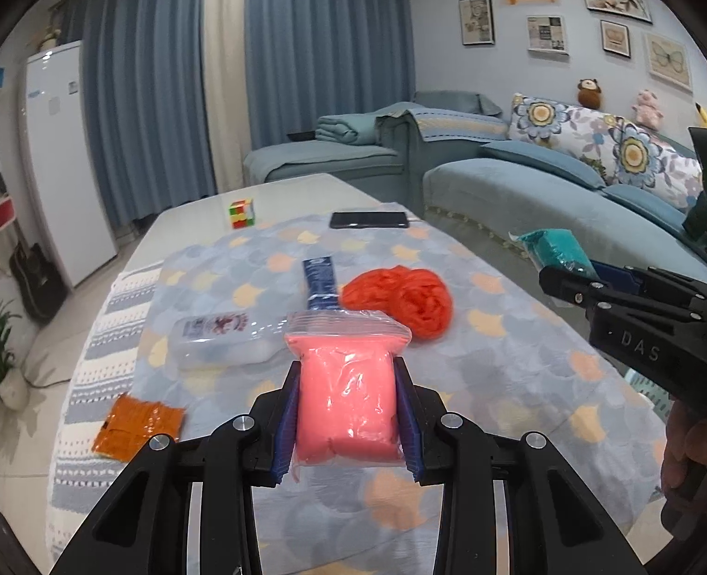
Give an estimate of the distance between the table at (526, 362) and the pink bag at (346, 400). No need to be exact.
about 263 mm
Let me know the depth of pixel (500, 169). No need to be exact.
about 1006 mm
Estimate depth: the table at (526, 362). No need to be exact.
about 270 mm
